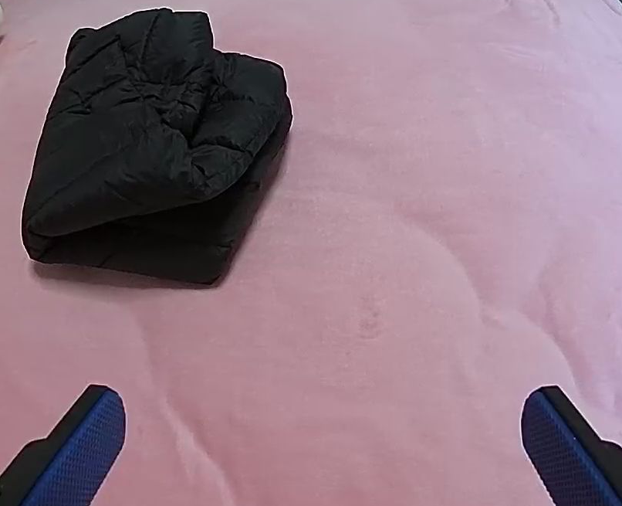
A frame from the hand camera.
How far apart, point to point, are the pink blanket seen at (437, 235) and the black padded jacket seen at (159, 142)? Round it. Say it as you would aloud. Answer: thirty-one centimetres
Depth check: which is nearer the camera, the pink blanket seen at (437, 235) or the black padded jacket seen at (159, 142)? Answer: the black padded jacket
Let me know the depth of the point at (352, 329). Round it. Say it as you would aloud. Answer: forty-seven centimetres
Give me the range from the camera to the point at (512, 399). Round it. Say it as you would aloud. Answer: forty-two centimetres
